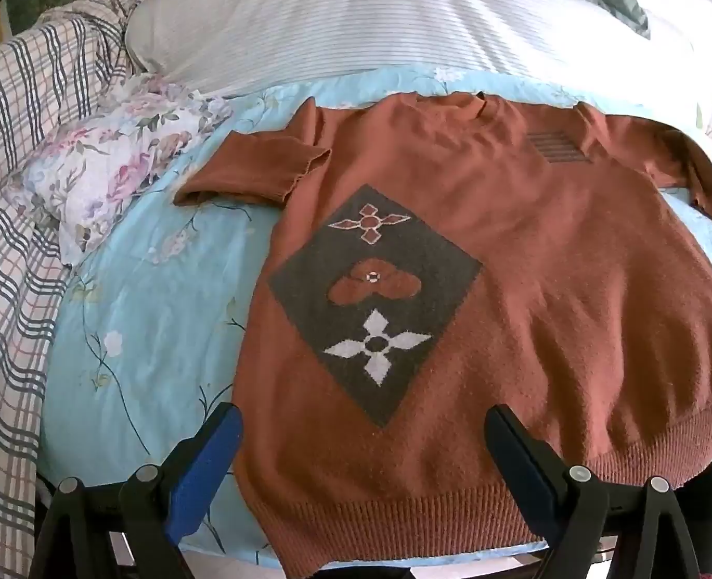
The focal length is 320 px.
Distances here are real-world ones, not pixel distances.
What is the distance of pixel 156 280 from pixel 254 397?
195 millimetres

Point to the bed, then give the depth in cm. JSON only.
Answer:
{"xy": [151, 331], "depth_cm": 25.3}

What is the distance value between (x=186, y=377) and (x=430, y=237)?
230 mm

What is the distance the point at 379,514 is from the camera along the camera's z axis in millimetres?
146

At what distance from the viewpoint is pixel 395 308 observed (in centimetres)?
22.5

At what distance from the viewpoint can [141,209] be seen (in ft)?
1.29

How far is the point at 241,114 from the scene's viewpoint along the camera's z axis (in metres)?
0.50

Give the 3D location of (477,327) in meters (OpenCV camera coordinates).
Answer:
(0.082, 0.024, 0.204)

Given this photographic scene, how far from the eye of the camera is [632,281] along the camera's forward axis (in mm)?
203

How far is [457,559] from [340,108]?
565 mm

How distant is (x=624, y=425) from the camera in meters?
0.15

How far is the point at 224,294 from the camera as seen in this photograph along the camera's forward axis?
26.6cm

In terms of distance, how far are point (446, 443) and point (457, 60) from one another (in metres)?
0.65

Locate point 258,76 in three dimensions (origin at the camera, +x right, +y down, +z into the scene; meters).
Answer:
(-0.195, -0.431, 0.523)

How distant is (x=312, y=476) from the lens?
0.529ft

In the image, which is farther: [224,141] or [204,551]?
[224,141]

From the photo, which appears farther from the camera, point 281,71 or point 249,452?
point 281,71

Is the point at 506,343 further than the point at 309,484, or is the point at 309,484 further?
the point at 506,343
